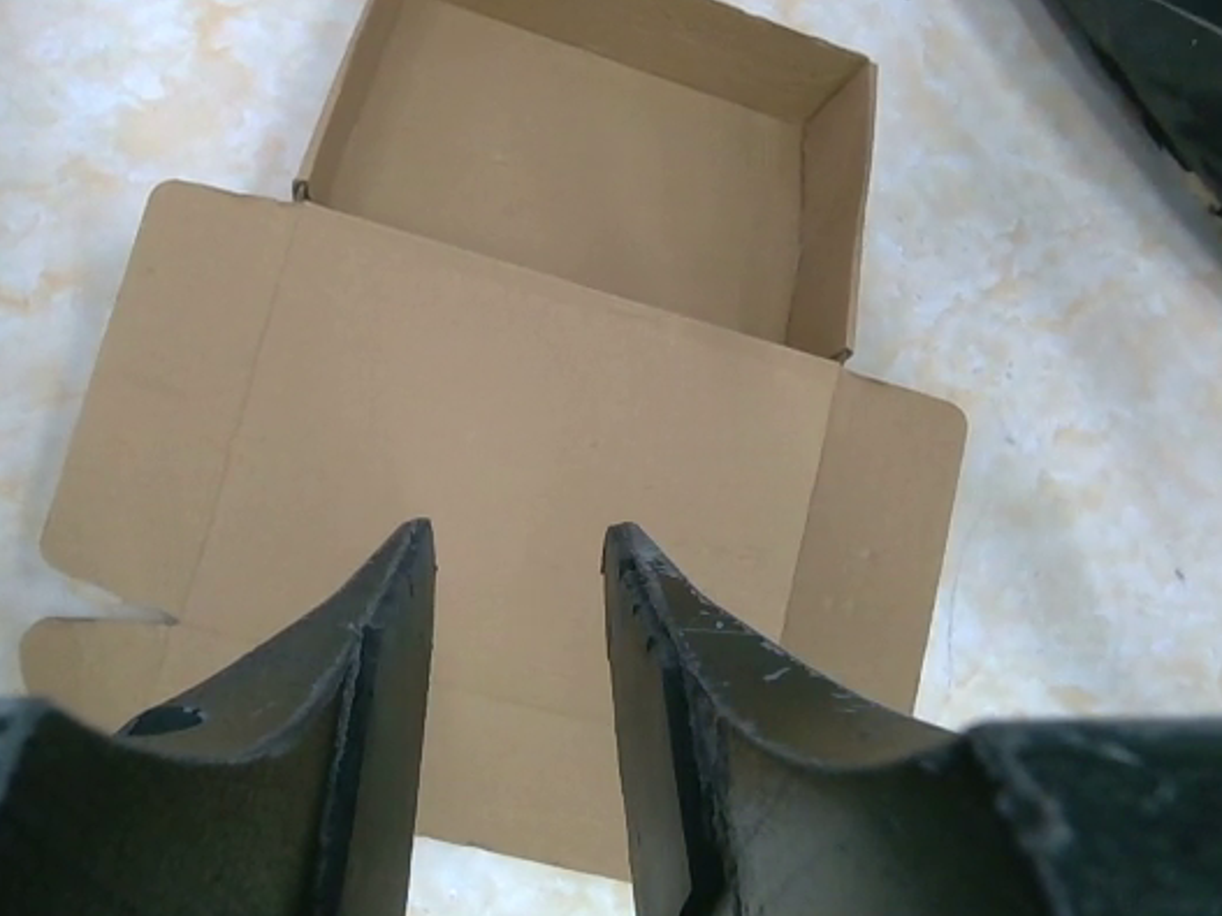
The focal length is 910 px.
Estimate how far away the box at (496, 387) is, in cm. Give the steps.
True size ≈ 35.5 cm
Edges: (130, 266), (944, 536)
Size in the image = √((944 − 130)² + (536 − 266)²) = 858 px
Distance = focal length × true size ÷ size in the image = 910 × 35.5 ÷ 858 = 37.7 cm
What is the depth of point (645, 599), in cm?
11.1
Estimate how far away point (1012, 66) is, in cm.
59.8
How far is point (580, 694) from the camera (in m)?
0.385
